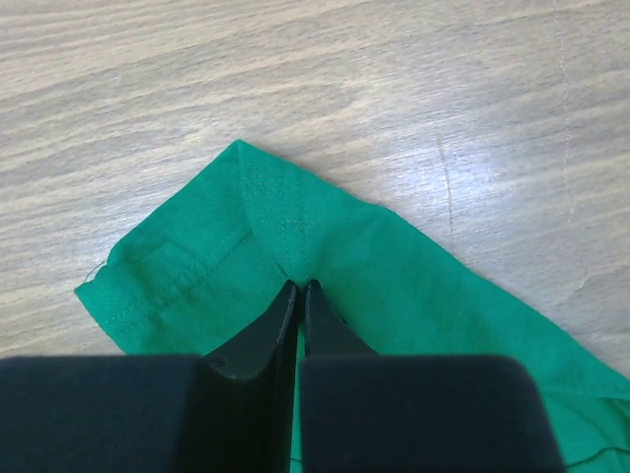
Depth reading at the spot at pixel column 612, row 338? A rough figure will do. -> Approximately 15 cm.
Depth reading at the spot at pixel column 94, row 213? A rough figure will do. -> Approximately 16 cm.
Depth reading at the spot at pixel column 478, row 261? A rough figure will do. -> Approximately 15 cm.
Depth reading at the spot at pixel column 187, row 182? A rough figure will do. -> Approximately 16 cm.
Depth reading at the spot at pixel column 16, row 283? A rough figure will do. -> Approximately 16 cm.
